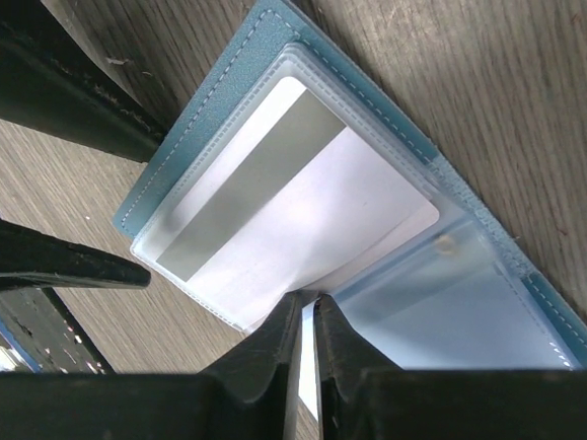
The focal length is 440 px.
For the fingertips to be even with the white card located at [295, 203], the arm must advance 0.6 centimeters.
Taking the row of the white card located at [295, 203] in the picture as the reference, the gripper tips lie below it.
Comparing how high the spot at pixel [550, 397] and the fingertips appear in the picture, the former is lower.
